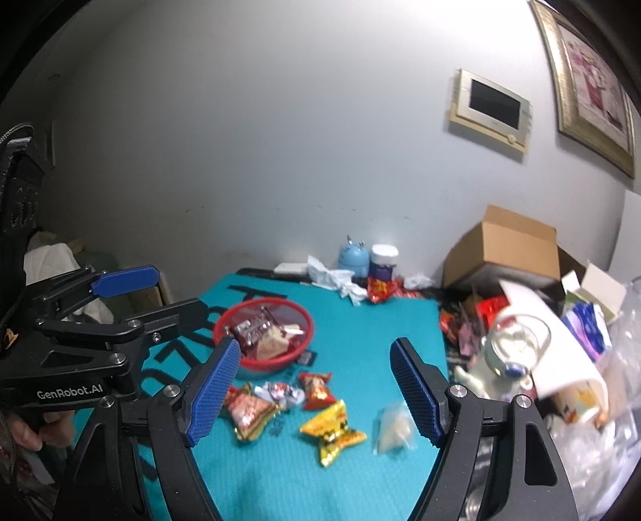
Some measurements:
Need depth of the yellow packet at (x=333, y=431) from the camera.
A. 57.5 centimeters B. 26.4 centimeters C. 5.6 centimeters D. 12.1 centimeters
B
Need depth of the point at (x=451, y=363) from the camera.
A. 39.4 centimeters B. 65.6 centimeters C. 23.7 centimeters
A
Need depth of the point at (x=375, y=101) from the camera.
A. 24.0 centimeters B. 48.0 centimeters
B
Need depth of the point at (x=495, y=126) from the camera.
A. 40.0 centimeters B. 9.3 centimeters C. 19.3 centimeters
A
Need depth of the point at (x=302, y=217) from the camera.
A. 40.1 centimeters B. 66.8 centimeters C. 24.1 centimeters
B
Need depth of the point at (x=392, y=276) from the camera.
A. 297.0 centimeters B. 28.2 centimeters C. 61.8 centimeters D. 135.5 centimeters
C
